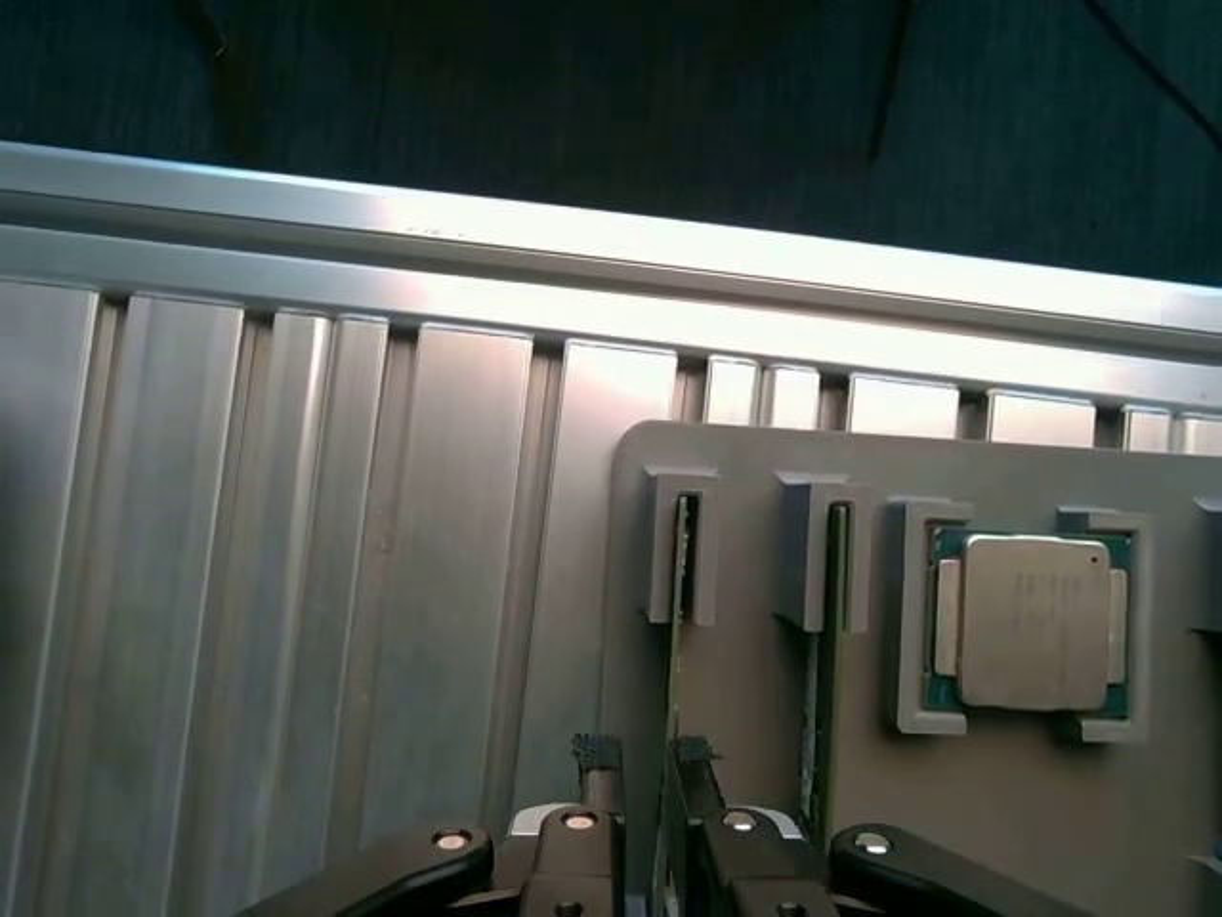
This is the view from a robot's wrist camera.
- object width the square silver-capped processor at column 1037, row 593: 1.5 inches
